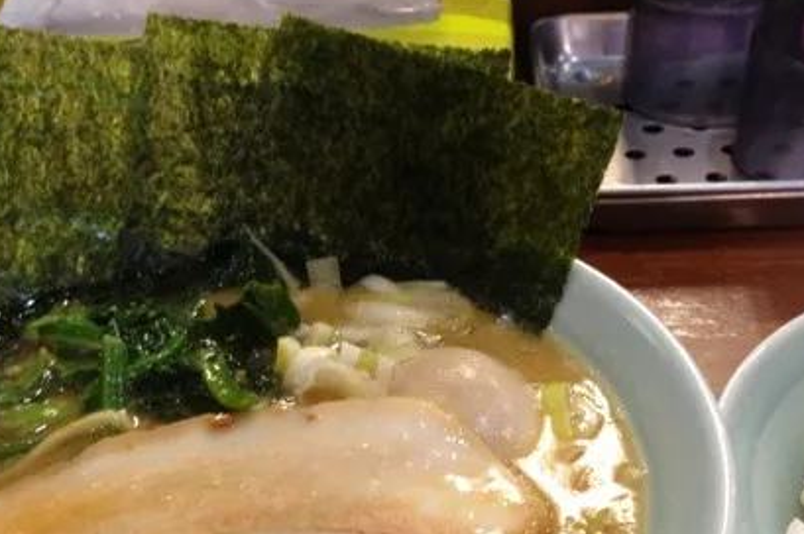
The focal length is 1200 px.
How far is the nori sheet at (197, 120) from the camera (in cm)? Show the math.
Opposite edges: (211, 21), (187, 254)
Real size ~ 6.3 cm
Size in the image = sqrt((211 - 187)**2 + (254 - 21)**2) = 234 px
Depth = focal length * real size / size in the image = 1200 * 6.3 / 234 = 32.3 cm
